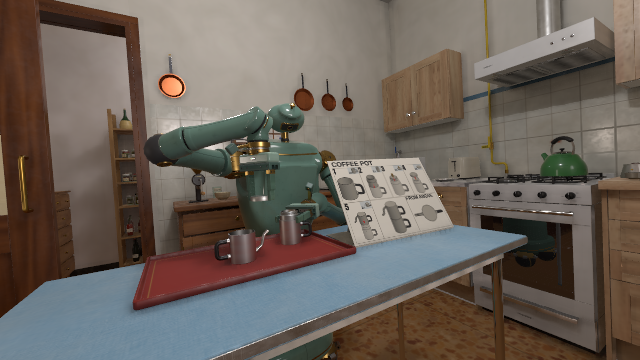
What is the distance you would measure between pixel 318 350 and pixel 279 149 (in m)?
0.938

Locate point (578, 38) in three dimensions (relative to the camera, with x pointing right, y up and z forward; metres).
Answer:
(1.371, 0.751, 1.362)

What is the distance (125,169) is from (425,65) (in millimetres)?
3680

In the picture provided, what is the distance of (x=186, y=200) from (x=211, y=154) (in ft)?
4.141

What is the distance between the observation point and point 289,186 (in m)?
1.135

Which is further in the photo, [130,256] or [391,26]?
[130,256]

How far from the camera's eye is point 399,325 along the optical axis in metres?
1.155

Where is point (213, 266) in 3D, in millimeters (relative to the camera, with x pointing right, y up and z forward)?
(-269, -218, 648)

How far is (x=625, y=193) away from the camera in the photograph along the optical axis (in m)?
1.177

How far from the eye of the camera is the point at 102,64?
123.74 inches

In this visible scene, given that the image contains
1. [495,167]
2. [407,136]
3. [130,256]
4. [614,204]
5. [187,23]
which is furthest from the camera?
[130,256]

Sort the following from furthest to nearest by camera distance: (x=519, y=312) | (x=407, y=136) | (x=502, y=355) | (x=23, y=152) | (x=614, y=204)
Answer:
(x=407, y=136)
(x=519, y=312)
(x=614, y=204)
(x=23, y=152)
(x=502, y=355)

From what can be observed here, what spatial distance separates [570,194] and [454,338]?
3.326 ft

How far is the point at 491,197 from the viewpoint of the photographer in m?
1.657

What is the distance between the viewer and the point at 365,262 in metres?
0.629

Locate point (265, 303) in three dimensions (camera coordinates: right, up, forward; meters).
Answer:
(-0.097, -0.219, 0.455)

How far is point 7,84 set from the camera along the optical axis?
3.119ft

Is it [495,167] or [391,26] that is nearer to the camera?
[495,167]

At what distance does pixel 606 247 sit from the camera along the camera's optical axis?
1240 millimetres

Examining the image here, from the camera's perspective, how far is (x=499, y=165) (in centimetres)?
214.1

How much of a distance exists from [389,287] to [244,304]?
0.269 meters

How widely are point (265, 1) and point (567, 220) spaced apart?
2712 mm

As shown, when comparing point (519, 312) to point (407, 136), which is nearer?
point (519, 312)
